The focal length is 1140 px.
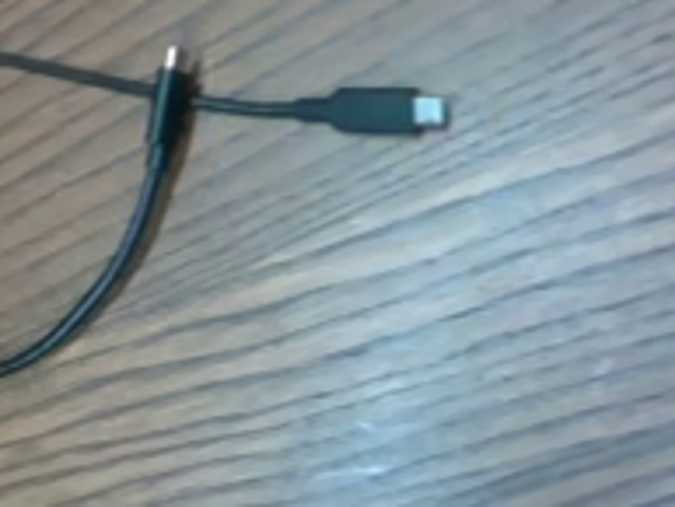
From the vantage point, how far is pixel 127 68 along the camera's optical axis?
34.6 centimetres

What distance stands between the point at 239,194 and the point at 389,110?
0.049m

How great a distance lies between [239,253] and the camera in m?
0.332

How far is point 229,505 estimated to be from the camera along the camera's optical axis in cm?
32.7

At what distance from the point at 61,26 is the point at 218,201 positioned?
80mm

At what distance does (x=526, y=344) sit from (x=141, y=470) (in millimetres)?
112

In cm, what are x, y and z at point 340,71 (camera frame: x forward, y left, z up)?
(33.0, 0.0, 5.2)

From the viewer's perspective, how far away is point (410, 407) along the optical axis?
0.318 meters

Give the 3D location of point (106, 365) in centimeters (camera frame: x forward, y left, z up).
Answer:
(33.9, 6.9, -3.4)

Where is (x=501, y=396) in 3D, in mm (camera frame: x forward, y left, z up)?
(312, -39, -36)

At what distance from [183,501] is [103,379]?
0.139ft

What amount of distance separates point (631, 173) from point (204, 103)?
116mm

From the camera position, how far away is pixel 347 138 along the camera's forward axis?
1.074 ft

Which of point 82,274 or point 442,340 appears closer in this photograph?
point 442,340

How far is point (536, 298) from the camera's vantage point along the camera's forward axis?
312 millimetres

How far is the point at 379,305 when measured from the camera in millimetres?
322

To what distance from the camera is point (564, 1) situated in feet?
1.039

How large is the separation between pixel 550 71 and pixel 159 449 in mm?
150

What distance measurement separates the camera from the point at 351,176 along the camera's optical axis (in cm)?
32.6
